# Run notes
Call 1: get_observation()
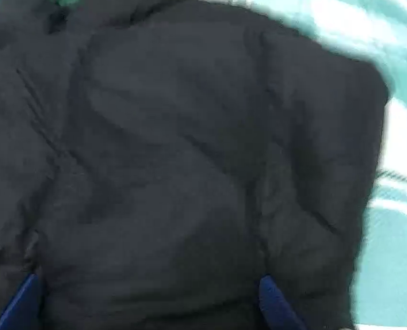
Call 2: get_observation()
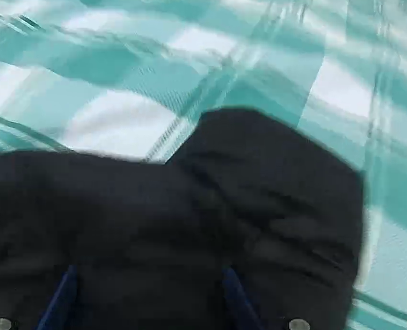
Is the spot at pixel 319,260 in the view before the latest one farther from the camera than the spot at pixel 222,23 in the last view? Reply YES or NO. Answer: NO
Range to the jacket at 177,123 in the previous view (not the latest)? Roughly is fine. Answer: around 6 inches
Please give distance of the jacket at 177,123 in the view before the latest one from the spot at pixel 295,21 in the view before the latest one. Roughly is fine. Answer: around 8 inches
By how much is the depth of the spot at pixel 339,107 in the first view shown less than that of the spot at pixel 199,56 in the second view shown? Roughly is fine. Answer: 7 inches
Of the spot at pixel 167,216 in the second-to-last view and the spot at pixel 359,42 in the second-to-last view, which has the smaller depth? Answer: the spot at pixel 167,216 in the second-to-last view
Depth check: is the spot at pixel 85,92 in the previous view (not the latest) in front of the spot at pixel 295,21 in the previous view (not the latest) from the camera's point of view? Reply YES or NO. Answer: YES
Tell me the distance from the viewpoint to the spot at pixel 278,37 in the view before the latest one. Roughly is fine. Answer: around 7 inches
